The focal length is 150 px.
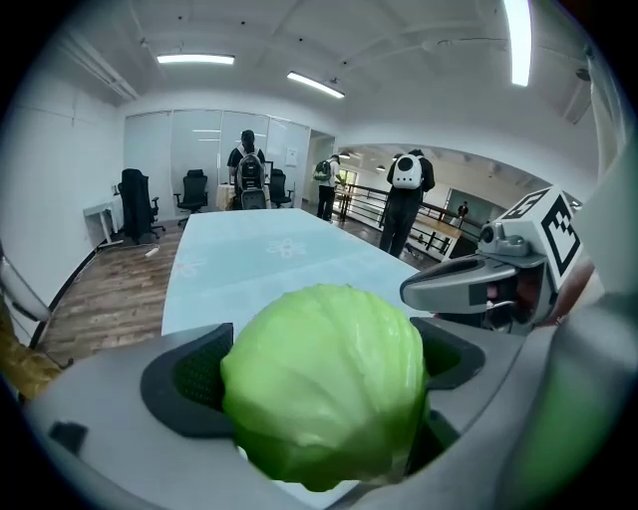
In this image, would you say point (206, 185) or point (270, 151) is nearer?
point (206, 185)

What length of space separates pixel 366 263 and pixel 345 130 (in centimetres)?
497.4

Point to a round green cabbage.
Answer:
(324,382)

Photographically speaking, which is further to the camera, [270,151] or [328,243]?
[270,151]

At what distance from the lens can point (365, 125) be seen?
325.0 centimetres

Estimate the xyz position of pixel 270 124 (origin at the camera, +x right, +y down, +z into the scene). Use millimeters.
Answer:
(-1189, -3055, 2820)

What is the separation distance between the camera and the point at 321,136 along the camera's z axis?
4065 millimetres

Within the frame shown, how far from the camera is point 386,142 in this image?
3.025 meters

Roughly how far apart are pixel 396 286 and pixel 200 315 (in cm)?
52.0

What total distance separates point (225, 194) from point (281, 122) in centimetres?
240.9

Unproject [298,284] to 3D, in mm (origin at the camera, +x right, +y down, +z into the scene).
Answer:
(-60, 85, 394)

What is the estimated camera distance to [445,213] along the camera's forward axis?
2.522m

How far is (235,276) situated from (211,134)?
12.105 ft

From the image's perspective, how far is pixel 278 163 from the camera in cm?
340.4

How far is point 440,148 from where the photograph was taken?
86.80 inches

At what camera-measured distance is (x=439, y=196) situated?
12.013 ft

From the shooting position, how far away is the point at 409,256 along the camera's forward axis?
2.577 metres

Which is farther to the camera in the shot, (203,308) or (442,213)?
(442,213)
